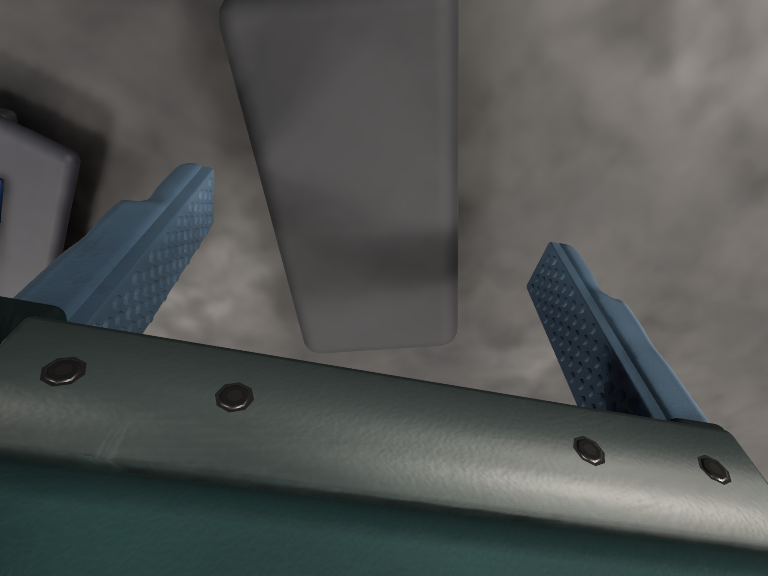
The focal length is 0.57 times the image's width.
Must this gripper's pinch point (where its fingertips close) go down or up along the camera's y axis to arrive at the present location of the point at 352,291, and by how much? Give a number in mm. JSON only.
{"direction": "down", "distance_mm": 20}

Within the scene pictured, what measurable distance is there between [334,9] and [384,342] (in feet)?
0.41

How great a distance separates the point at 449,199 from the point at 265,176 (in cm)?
6.4

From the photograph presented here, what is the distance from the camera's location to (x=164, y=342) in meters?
0.06

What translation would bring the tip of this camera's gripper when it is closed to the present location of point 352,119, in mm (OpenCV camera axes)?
(-10, -34, -11)

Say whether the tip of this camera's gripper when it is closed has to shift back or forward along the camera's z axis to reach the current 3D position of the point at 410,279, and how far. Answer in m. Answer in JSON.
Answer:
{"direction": "forward", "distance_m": 0.025}

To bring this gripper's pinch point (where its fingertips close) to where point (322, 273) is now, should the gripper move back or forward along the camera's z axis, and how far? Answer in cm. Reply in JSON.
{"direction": "forward", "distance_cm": 2.4}

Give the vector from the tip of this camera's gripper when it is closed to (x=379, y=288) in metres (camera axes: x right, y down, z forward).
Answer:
(-0.002, 0.019, 0.028)

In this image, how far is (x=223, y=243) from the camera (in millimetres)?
202

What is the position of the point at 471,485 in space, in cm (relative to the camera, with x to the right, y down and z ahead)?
(1.1, 2.5, 5.6)

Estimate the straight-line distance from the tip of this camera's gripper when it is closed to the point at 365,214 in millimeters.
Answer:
13

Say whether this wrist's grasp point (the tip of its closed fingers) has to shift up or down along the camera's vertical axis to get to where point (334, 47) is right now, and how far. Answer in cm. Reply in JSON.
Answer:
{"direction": "up", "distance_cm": 5.0}

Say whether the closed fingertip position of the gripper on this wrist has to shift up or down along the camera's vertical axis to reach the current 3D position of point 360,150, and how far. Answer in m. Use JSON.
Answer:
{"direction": "up", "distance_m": 0.026}

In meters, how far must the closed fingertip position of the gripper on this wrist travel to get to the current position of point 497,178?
0.06

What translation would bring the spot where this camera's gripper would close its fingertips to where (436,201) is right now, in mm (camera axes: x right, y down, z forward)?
(18, -11, 5)

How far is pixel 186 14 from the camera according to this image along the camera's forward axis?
0.15 m

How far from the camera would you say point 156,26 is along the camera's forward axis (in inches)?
6.01

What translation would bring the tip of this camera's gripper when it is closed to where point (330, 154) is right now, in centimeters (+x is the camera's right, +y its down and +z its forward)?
(-1.7, -2.5, -0.4)

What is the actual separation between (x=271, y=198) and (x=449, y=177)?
0.204ft

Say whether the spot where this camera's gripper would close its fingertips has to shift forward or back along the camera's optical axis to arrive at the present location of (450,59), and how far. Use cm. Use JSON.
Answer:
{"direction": "back", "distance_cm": 1.9}
